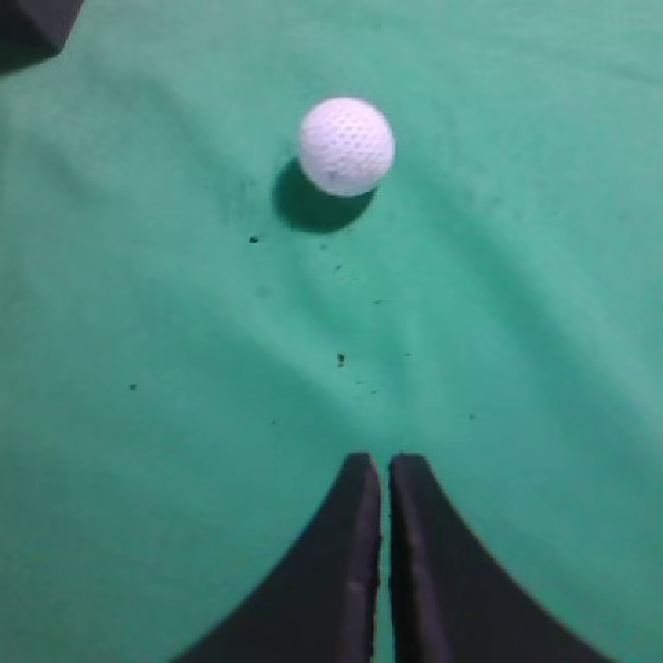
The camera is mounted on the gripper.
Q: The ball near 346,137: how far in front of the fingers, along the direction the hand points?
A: 171 mm forward.
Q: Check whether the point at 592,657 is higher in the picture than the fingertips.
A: No.
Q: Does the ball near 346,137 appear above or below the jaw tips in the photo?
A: Above.
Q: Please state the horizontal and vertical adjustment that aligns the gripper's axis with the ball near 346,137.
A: 9 mm left, 23 mm up.
